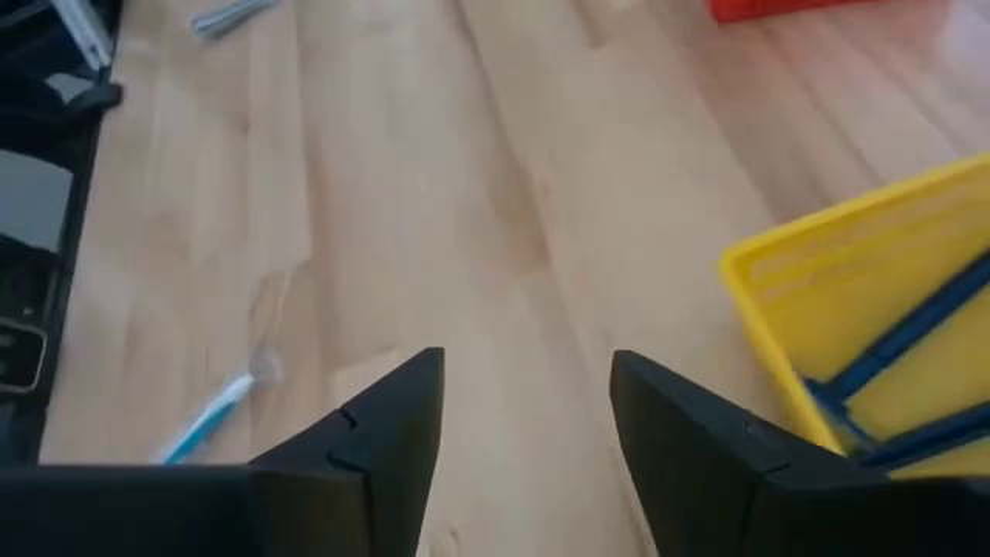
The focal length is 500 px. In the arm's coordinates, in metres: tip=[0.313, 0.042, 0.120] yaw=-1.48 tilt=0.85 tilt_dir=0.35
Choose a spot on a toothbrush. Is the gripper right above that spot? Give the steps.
Toothbrush: at (217, 416)
Going straight down, the gripper lands at: (596, 447)
Error right in the image ≈ -0.203 m
Error up in the image ≈ 0.021 m
Image right, in the arm's axes = (cos(yaw), sin(yaw)) = (cos(-1.48), sin(-1.48)) = (0.091, -0.996)
Image up, in the arm's axes = (-sin(yaw), cos(yaw)) = (0.996, 0.091)
Move = error right · image right + error up · image up = -0.203 · (0.091, -0.996) + 0.021 · (0.996, 0.091) = (0.002, 0.204) m
New position = tip + move = (0.313, 0.042) + (0.002, 0.204) = (0.315, 0.246) m
Length of the move = √(0.002² + 0.204²) = 0.204 m
Lined up (within 0.02 m)? 0.204 ≥ 0.02, so no
